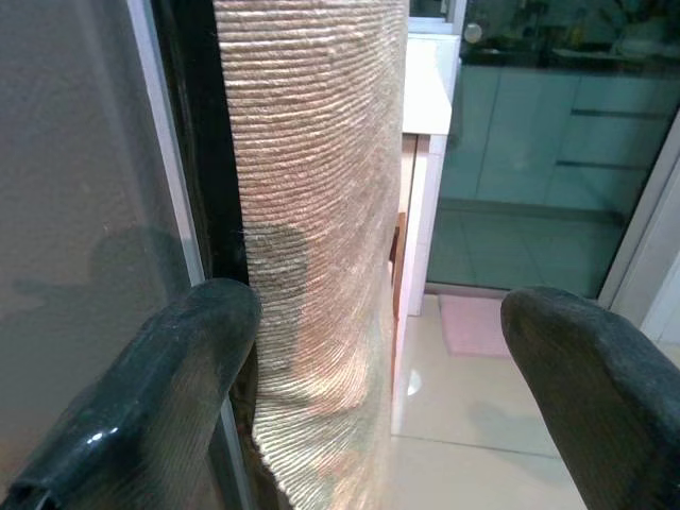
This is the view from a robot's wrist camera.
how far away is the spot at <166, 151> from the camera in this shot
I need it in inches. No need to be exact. 4in
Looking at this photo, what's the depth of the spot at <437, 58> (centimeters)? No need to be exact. 100cm
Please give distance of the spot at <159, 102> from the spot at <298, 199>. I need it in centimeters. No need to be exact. 4cm
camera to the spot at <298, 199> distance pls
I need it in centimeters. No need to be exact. 10cm
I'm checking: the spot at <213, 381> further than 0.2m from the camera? nope
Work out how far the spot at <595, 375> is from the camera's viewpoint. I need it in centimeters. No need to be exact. 7cm
